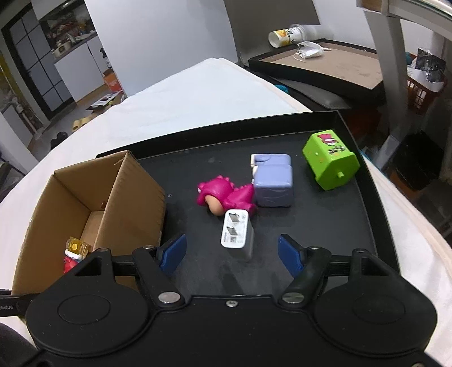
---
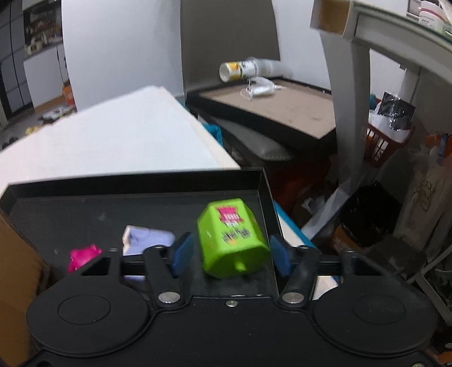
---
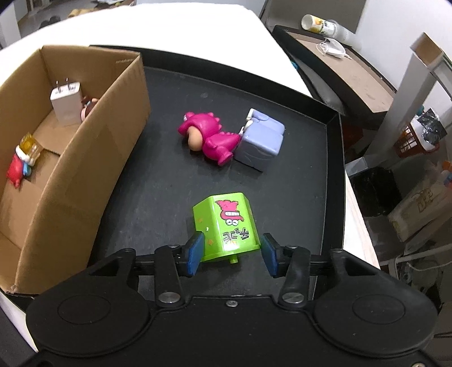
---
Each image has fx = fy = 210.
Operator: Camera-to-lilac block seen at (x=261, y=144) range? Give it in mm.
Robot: about 204 mm
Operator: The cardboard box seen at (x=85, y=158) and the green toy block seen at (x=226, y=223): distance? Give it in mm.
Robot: about 108 mm
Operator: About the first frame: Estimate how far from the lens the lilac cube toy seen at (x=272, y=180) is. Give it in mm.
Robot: about 209 mm
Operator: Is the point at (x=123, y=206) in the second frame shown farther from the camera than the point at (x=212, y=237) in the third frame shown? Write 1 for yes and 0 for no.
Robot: 1
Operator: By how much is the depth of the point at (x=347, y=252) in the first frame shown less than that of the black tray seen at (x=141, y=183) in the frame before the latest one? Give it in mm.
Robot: 40 mm
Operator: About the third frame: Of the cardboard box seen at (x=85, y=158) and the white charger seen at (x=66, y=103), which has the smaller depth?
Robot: the cardboard box
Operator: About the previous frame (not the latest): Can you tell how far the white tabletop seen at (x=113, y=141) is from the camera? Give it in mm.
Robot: about 336 mm
